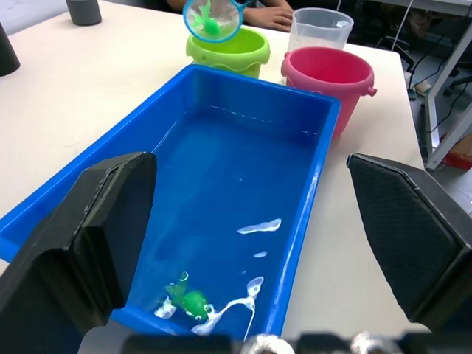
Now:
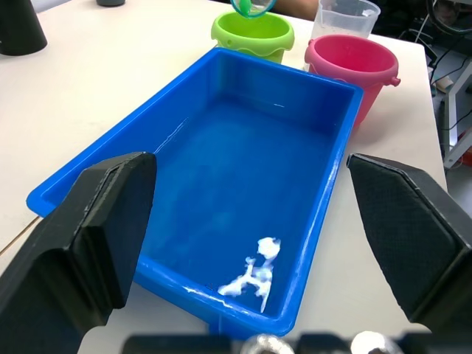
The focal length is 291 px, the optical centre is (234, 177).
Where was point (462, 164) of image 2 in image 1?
[445, 164]
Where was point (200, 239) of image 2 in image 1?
[179, 265]
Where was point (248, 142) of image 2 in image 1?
[228, 159]
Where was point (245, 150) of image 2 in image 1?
[225, 168]
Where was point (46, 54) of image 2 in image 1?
[19, 76]
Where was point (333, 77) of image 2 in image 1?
[310, 90]
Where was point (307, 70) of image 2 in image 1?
[284, 83]
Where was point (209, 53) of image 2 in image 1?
[185, 70]
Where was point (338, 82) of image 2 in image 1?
[315, 95]
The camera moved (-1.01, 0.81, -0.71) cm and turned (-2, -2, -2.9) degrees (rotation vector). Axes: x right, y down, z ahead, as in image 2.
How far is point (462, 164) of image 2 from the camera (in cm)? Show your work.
Match in image 1: (445, 164)
Lens distortion: too large to triangulate
Estimated depth ≈ 126.4 cm
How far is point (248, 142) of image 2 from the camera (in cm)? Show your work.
Match in image 1: (228, 159)
Lens distortion: small
Corrected for the turn = (228, 159) rotated by (2, 2, 2.9) degrees = (239, 149)
Disparity in x = 239 - 248 = -9 px, too small to triangulate
Estimated depth ≈ 31.5 cm
